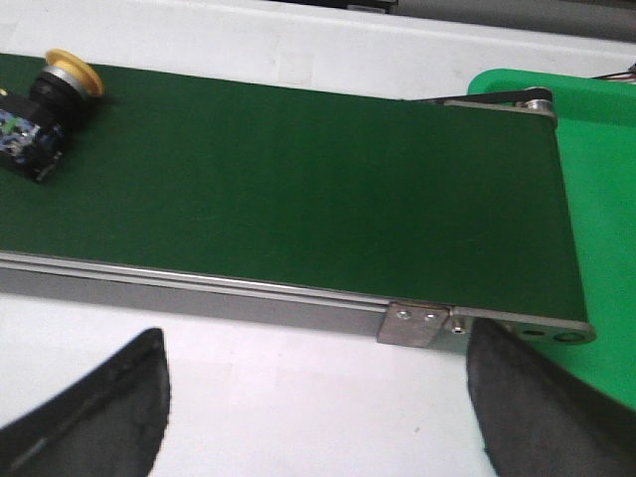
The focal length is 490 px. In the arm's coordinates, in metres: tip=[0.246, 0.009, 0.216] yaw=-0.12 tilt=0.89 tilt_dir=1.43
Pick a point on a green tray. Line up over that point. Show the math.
Green tray: pixel (594, 109)
Spot straight below the gripper: (319, 457)
Error right in the image ≈ 0.235 m
Error up in the image ≈ 0.263 m
Image right, in the arm's axes = (cos(yaw), sin(yaw)) = (cos(-0.12), sin(-0.12)) = (0.993, -0.120)
Image up, in the arm's axes = (-sin(yaw), cos(yaw)) = (0.120, 0.993)
Move = error right × image right + error up × image up = 0.235 × (0.993, -0.120) + 0.263 × (0.120, 0.993) = (0.265, 0.233) m
Goal = tip + move = (0.246, 0.009) + (0.265, 0.233) = (0.511, 0.242) m
Distance to move = √(0.265² + 0.233²) = 0.353 m
Lined up to begin with (within 0.02 m)? 0.353 ≥ 0.02, so no
